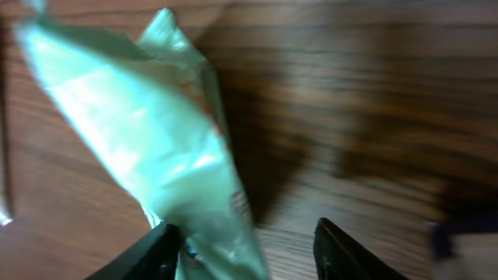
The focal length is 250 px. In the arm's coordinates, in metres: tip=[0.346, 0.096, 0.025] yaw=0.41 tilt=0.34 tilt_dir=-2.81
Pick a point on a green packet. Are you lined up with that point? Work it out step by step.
Green packet: at (144, 134)
Spot straight below the gripper: (270, 184)
Gap right in the picture ~ -0.034 m
Gap up in the picture ~ 0.038 m
Picture right, in the arm's axes = (cos(yaw), sin(yaw)) = (cos(0.41), sin(0.41)) = (0.917, 0.399)
Picture up, in the arm's axes = (-sin(yaw), cos(yaw)) = (-0.399, 0.917)
Move = gap right * picture right + gap up * picture up = -0.034 * (0.917, 0.399) + 0.038 * (-0.399, 0.917) = (-0.046, 0.021) m
New position = tip + move = (0.346, 0.096) + (-0.046, 0.021) = (0.300, 0.117) m
Distance to move = sqrt((-0.046)**2 + 0.021**2) = 0.051 m
Lined up (within 0.02 m)? 0.051 >= 0.02, so no
